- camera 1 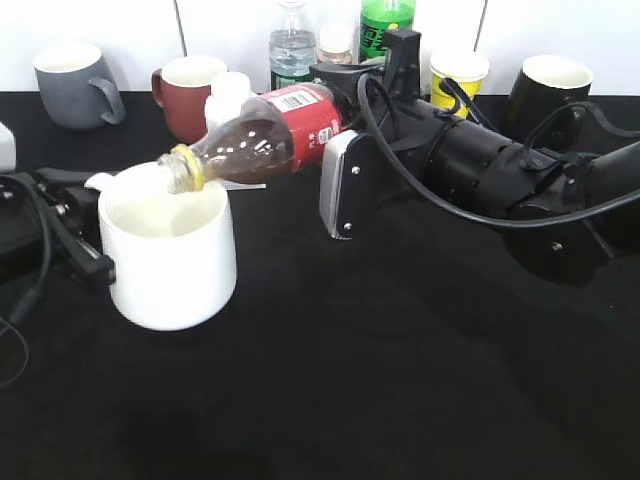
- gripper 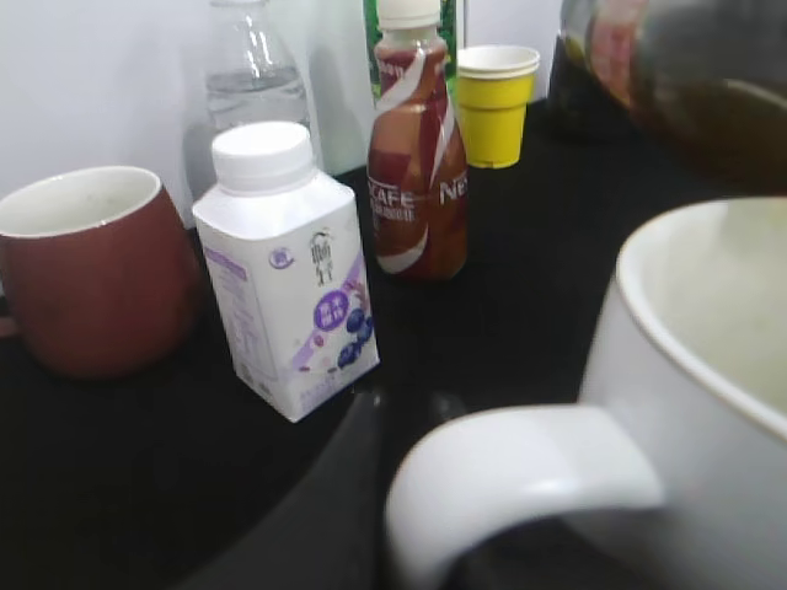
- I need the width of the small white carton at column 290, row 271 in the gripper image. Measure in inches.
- I'd put it at 2.7in.
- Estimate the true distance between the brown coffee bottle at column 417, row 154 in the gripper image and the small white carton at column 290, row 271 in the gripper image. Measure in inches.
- 4.5in or so.
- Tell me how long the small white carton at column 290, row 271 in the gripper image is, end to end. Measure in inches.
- Looks like 4.9in.
